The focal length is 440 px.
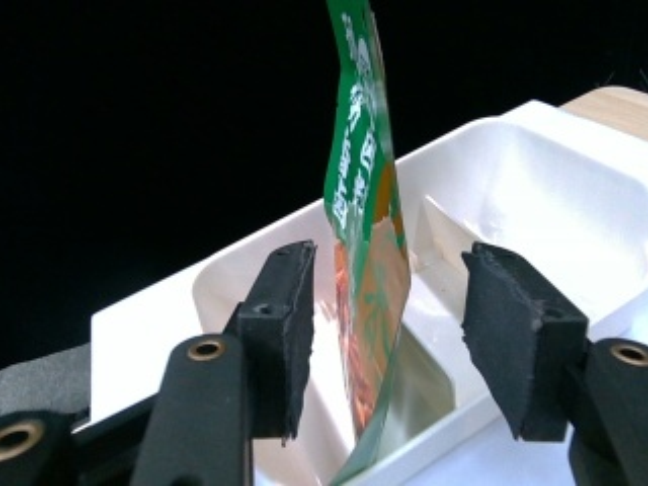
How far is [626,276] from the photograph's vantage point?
9.70 inches

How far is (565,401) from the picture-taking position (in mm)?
69

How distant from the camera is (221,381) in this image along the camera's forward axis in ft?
0.202

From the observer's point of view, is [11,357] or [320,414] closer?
[320,414]

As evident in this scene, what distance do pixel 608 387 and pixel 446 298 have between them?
0.838 feet

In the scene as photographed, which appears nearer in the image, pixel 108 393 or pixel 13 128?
pixel 108 393

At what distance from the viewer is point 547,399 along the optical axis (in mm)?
71

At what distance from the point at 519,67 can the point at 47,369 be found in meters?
1.622

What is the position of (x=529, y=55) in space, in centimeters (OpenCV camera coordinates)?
(50.7, -46.1, 105.1)

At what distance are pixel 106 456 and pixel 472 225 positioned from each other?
12.39 inches

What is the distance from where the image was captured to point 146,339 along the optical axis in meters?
0.374

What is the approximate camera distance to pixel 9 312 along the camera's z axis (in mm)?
1090

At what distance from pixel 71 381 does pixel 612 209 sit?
1.507 metres

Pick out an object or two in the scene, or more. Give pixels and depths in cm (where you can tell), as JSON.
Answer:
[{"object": "tray", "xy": [547, 191], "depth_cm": 28.1}, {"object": "pouch", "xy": [359, 183]}]

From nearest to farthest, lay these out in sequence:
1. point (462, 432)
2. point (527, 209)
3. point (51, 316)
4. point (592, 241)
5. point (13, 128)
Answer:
1. point (462, 432)
2. point (592, 241)
3. point (527, 209)
4. point (13, 128)
5. point (51, 316)

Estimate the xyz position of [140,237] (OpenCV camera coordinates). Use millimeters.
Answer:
(-420, -12, 1036)

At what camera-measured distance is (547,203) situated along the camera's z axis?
286 millimetres

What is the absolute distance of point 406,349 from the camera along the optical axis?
24.0 cm
